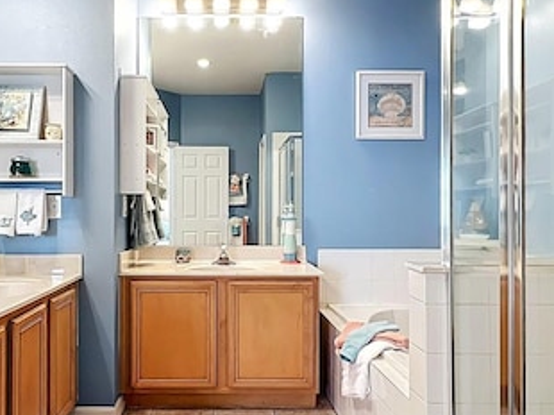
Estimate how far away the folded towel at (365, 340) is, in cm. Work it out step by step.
Opposite edges: (341, 360), (394, 323)
Real span ≈ 29.9 cm
Span in the image = √((394 − 341)² + (360 − 323)²) = 65 px
Focal length ≈ 520 px
Distance = focal length × real span / span in the image = 520 × 29.9 / 65 = 239.2 cm
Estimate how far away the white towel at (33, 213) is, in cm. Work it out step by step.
Opposite edges: (30, 189), (30, 236)
Real span ≈ 24.4 cm
Span in the image = 236 − 189 = 47 px
Distance = focal length × real span / span in the image = 520 × 24.4 / 47 = 270.0 cm
